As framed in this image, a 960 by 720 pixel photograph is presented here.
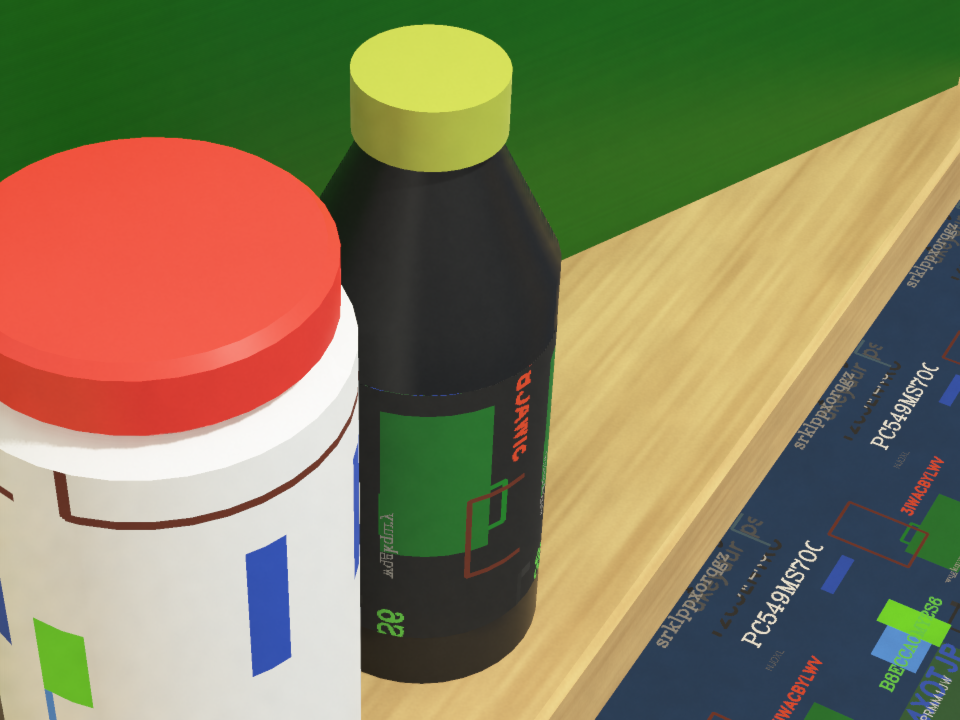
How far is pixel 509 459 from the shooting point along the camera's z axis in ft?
1.348

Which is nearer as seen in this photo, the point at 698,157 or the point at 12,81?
the point at 12,81

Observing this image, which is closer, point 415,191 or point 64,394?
point 64,394

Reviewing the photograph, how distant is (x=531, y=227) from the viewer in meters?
0.390

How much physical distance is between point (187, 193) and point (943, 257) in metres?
1.424

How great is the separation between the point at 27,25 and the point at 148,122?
0.136ft

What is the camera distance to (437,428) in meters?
0.397

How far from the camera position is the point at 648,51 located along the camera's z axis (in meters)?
0.537

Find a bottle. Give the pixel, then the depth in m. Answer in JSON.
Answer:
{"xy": [444, 353], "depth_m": 0.385}

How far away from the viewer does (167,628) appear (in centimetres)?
33.6

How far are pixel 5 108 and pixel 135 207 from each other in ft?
0.324

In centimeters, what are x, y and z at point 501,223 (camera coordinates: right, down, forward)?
(0.4, -2.6, 38.2)

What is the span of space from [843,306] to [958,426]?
101.5cm

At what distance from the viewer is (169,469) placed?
1.033 ft

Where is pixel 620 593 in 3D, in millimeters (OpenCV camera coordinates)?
(32, 54, 469)

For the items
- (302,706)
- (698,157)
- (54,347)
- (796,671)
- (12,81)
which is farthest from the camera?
(796,671)

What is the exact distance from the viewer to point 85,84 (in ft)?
1.409

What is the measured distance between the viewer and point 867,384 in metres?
1.566
